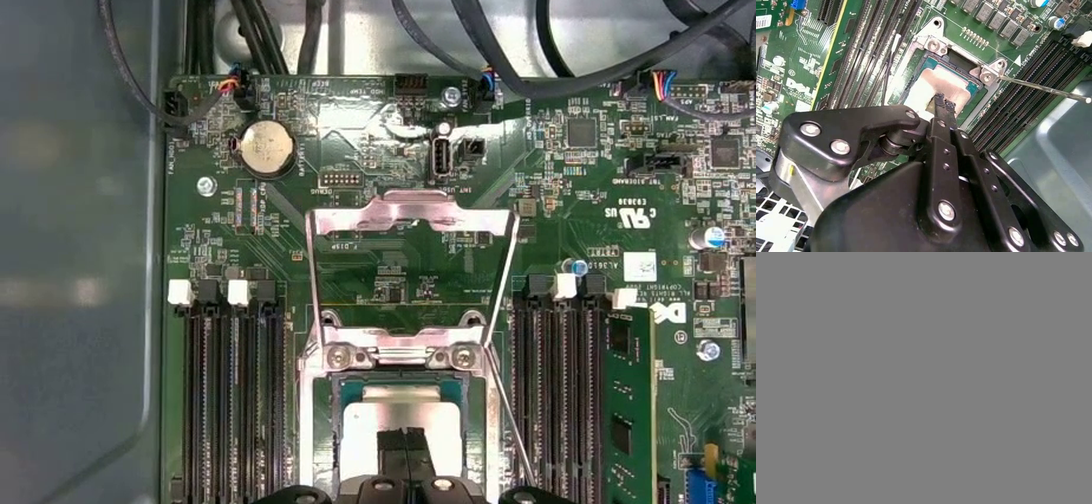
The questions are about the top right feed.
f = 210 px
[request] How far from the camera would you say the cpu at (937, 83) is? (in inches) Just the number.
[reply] 6.2
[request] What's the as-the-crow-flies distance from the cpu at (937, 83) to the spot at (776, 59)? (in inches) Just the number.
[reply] 4.9
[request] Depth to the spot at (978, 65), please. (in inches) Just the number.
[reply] 6.1
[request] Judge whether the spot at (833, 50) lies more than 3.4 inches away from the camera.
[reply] Yes
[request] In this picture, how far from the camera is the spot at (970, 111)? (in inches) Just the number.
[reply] 6.9
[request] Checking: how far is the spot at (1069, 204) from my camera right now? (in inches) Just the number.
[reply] 5.2
